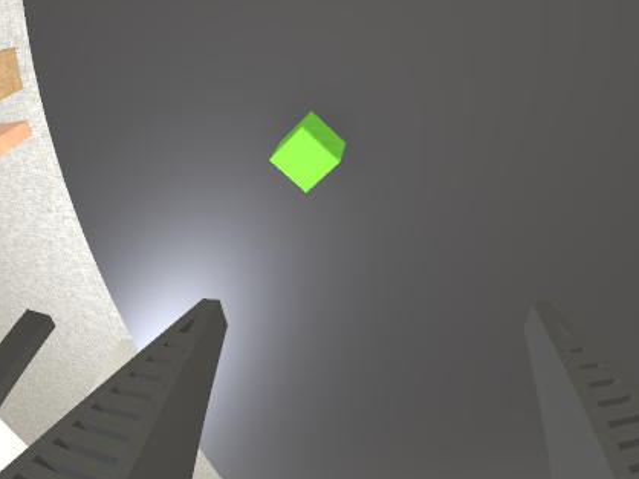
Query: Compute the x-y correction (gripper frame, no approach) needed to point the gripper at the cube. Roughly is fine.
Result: That's 28 millimetres left and 6 millimetres up.
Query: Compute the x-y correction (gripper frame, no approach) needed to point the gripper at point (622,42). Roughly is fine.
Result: That's 108 millimetres right and 56 millimetres up.
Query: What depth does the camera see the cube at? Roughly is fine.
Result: 168 millimetres.
